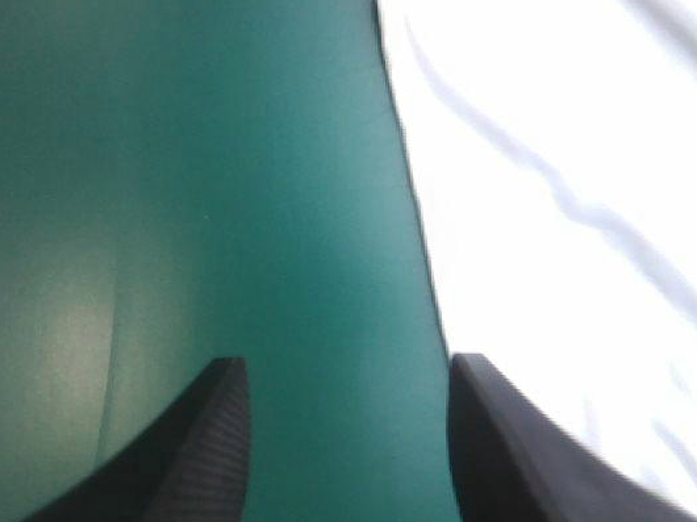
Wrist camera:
The vector from the point at (5, 249) to the T-shirt located at (600, 196) has a length of 0.264m.
The estimated depth of the T-shirt located at (600, 196) from the camera is 0.291m.
The point at (677, 338) appears at a camera distance of 0.299m.
Along the camera's viewing axis, the point at (205, 236) is 0.292m out.
Relative to the camera, the point at (483, 117) sits at a depth of 0.293m.
The point at (660, 466) has a depth from the camera of 0.299m.
